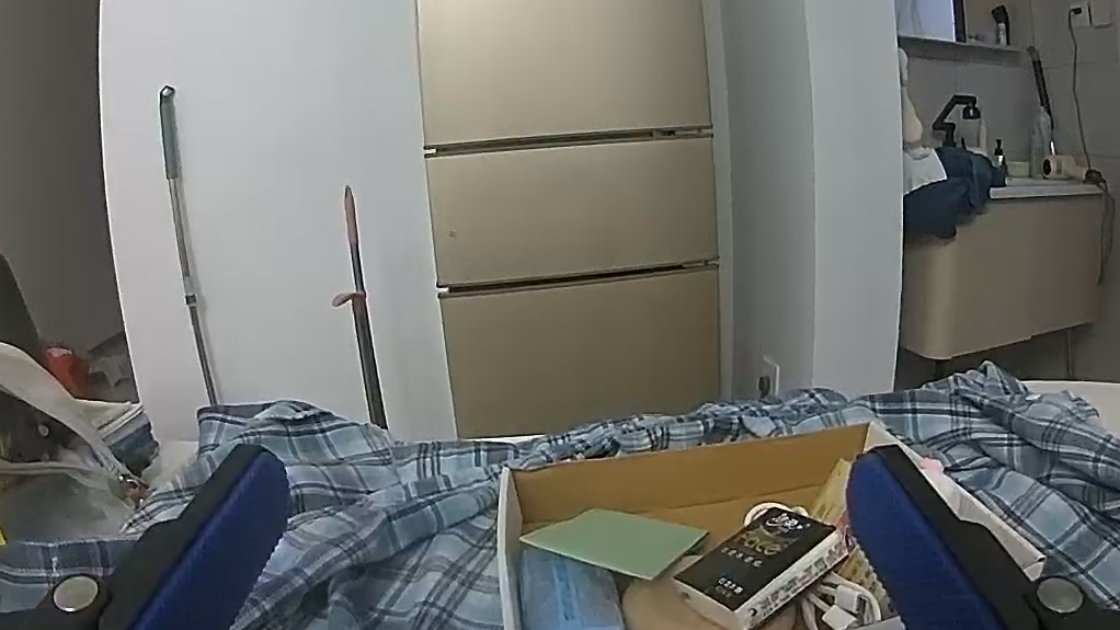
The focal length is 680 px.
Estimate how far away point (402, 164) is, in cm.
161.6
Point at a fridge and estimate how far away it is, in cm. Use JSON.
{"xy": [560, 11], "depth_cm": 113.3}
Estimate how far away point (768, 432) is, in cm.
46.9
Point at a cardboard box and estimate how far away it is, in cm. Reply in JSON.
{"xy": [707, 485], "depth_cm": 39.3}
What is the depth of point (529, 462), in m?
0.438
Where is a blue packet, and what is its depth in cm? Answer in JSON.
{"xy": [572, 625], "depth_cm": 25.9}
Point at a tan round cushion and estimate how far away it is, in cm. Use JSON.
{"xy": [664, 625], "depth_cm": 26.3}
